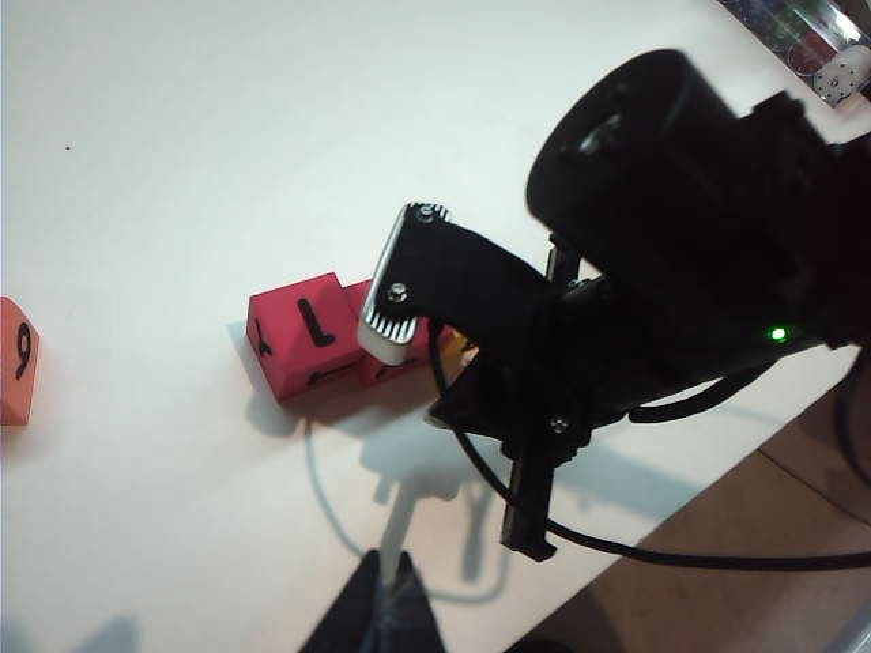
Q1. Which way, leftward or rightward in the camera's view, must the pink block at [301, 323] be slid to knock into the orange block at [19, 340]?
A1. leftward

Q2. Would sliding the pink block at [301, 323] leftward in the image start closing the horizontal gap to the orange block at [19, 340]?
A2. yes

